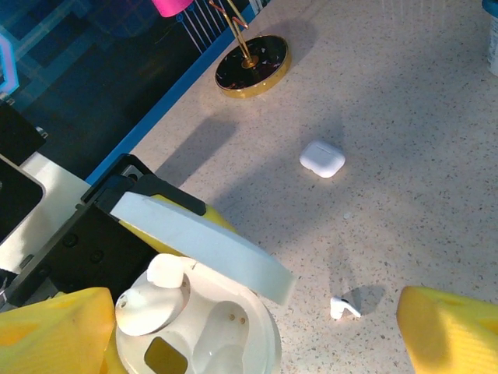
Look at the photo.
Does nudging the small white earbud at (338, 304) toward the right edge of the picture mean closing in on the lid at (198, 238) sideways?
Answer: no
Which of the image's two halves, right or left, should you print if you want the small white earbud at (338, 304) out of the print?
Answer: left
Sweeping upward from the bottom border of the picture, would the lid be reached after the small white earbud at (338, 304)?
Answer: yes
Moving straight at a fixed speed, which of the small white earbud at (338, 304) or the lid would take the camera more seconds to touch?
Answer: the small white earbud
